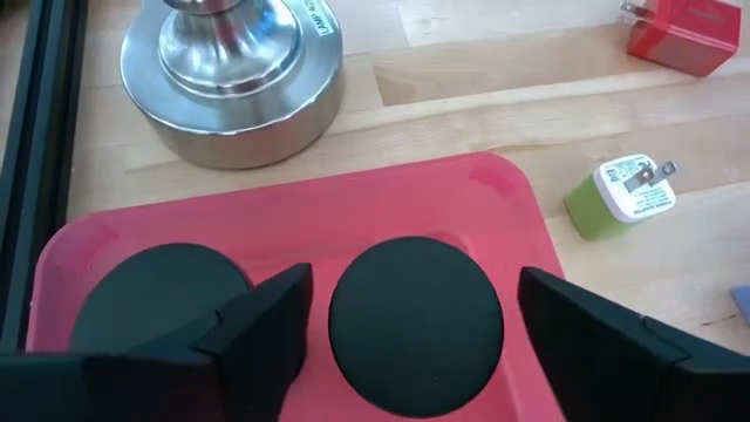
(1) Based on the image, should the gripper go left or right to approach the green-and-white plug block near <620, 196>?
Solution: right
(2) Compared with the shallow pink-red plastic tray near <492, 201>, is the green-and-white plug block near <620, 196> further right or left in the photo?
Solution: right
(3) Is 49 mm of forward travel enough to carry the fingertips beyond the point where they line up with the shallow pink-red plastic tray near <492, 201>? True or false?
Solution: false
